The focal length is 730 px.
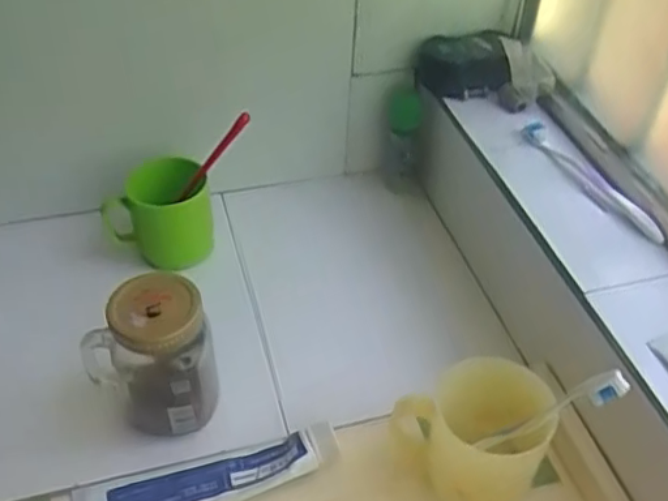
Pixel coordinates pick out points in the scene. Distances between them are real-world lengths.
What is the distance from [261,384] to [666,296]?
1.373 feet

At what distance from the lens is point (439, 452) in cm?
54.4

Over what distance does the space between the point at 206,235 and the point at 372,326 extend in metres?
0.341

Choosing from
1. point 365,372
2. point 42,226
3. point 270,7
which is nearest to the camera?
point 270,7

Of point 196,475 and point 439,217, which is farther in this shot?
point 439,217

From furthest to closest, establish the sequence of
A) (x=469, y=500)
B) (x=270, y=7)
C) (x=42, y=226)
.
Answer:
(x=42, y=226)
(x=270, y=7)
(x=469, y=500)

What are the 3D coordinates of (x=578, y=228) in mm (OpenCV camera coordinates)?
(211, -19, 634)

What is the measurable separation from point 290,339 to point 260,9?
1.609 ft

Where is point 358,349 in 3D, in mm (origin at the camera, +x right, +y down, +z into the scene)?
(34, 141, 1045)

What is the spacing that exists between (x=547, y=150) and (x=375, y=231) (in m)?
0.292

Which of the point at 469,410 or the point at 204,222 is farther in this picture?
the point at 204,222

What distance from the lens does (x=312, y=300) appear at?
1021 mm

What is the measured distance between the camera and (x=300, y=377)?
1.072 metres

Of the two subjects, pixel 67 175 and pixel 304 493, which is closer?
pixel 304 493

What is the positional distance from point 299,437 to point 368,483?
0.228 feet

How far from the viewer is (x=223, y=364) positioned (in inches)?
31.26

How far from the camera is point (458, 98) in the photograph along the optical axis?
0.783 meters

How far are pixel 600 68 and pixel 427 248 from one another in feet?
1.054

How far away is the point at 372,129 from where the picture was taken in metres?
0.907

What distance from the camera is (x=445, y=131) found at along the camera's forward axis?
82.3 cm

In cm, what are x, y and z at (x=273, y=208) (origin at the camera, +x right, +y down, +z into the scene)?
(-7.6, -5.3, 92.0)

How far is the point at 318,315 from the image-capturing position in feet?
3.386

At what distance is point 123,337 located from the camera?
54.7 centimetres
